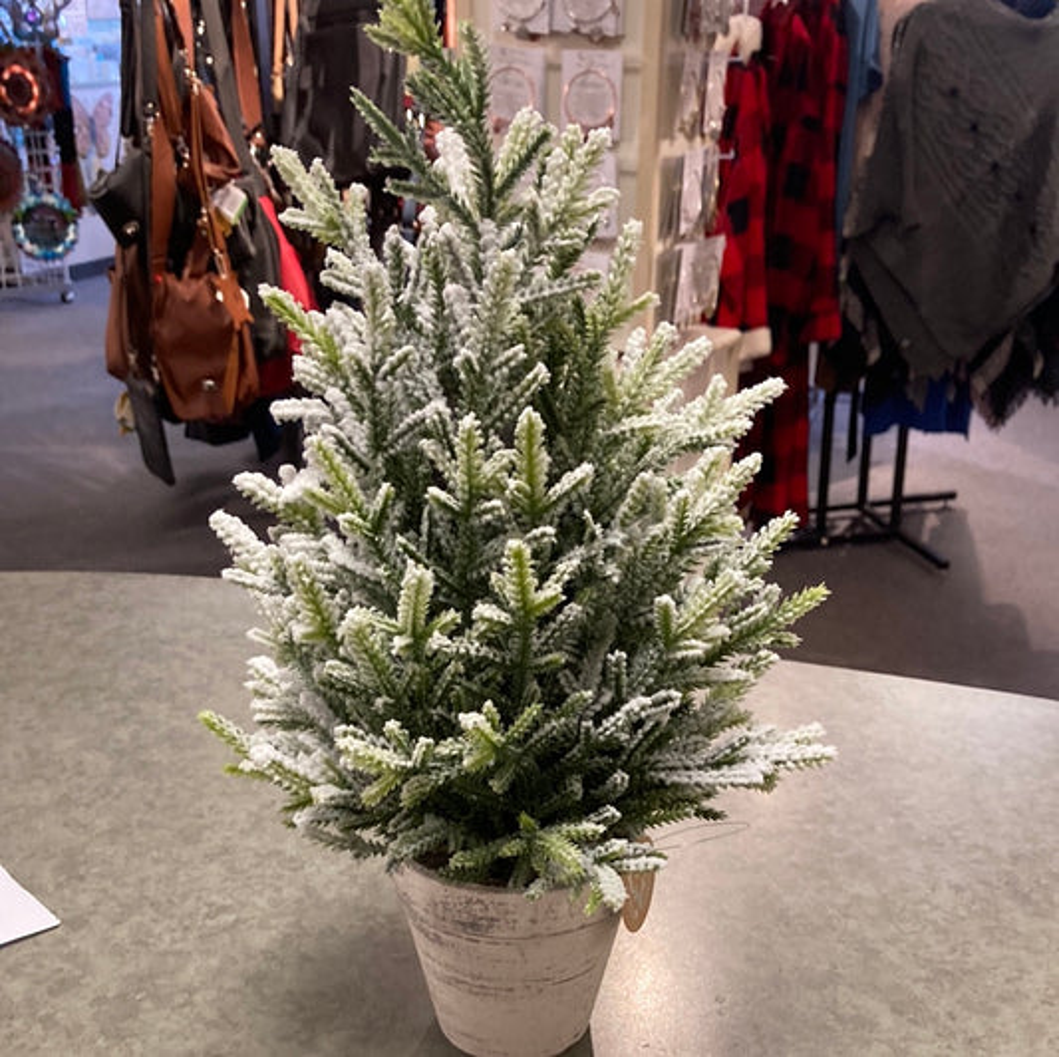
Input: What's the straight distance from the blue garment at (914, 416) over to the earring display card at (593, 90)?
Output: About 1.38 m
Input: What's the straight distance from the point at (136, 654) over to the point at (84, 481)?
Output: About 2.69 m
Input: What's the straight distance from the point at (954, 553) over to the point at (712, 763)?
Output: About 2.92 m
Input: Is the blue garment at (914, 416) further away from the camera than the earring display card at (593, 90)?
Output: Yes
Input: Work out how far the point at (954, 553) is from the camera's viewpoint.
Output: About 5.06 m
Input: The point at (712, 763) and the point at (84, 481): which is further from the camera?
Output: The point at (84, 481)
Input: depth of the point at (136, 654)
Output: About 2.87 m
